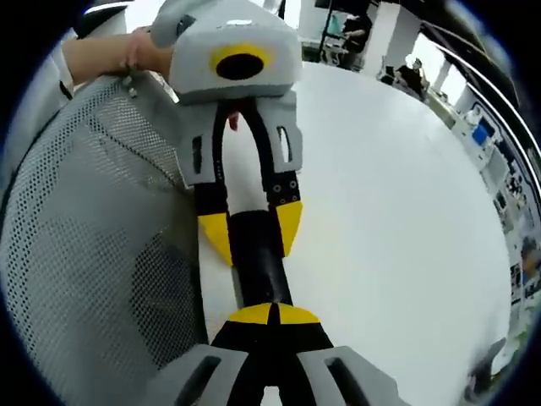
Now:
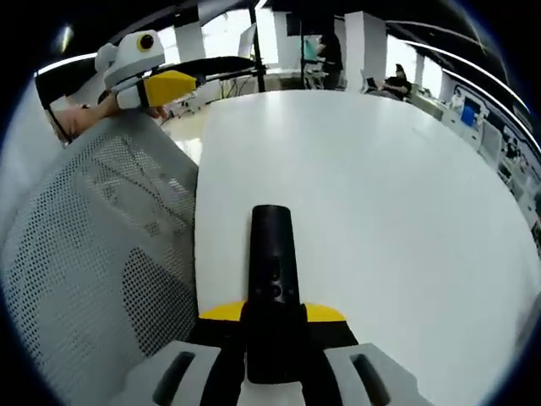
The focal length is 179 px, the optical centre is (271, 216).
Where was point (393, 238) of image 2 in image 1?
[384, 253]
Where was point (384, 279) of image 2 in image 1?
[367, 292]
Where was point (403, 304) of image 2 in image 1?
[379, 317]
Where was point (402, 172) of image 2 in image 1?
[407, 183]
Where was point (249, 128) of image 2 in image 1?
hidden
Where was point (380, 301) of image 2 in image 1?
[360, 312]
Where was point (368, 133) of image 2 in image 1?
[381, 130]
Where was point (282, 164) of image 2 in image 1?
hidden
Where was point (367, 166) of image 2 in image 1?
[375, 169]
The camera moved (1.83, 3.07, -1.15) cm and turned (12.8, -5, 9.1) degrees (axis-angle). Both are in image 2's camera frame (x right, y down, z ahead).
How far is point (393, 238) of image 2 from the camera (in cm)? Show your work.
Match in image 1: (384, 253)
Lens distortion: too large to triangulate
Depth by eye ≈ 15.2 cm
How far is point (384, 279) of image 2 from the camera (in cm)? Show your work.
Match in image 1: (367, 292)
Lens distortion: too large to triangulate
Depth by eye ≈ 12.7 cm
